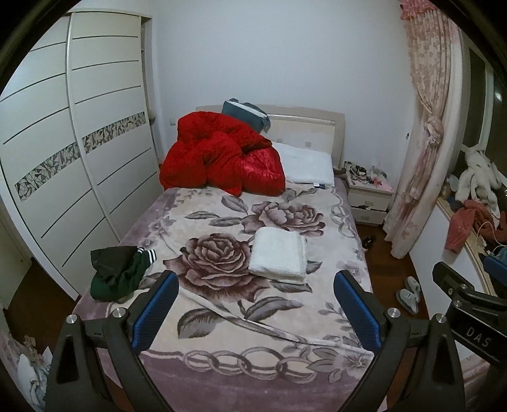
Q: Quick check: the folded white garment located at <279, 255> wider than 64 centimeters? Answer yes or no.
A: no
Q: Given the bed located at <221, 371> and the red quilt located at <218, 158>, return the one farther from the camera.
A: the red quilt
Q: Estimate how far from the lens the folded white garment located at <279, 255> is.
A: 91.2 centimeters
